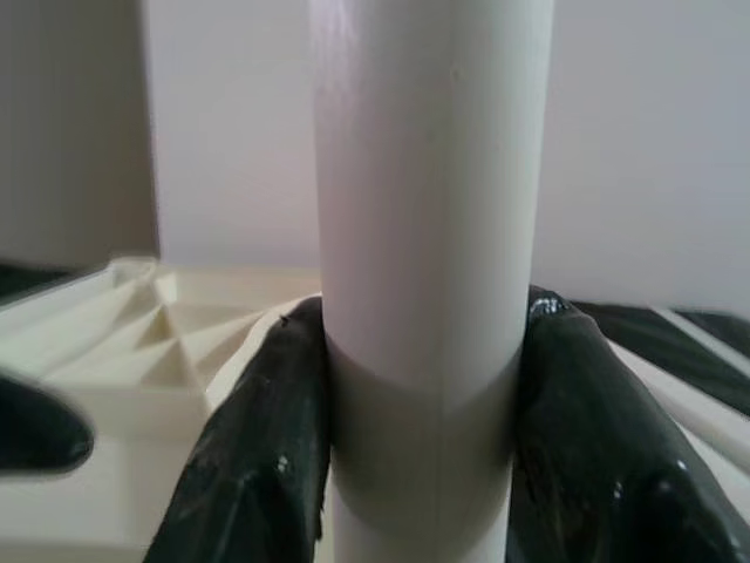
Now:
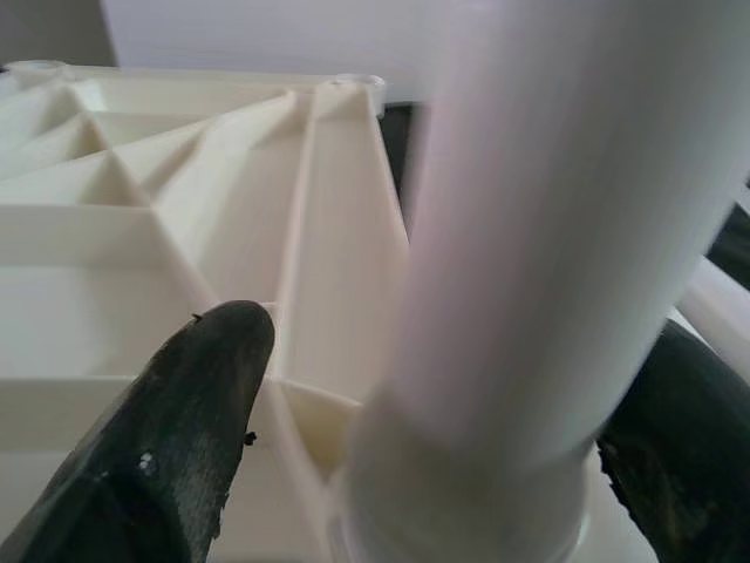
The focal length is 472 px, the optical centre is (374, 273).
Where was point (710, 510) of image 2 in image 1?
on the gripper
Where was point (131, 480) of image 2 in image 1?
on the gripper
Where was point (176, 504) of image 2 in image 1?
on the gripper
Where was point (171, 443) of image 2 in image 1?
on the gripper
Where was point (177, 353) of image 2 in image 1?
on the gripper
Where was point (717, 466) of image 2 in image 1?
on the gripper
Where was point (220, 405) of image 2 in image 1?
on the gripper
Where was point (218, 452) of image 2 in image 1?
on the gripper
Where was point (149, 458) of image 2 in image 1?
on the gripper
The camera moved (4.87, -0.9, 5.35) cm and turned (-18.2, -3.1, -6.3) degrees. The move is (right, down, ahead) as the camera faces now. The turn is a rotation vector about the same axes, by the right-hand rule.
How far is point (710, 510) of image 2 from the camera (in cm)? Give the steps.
Same point in image 1: it moves with the camera, so can't triangulate
Estimated depth ≈ 5.9 cm
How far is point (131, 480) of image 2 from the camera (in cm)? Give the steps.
Same point in image 1: it moves with the camera, so can't triangulate
Estimated depth ≈ 5.5 cm
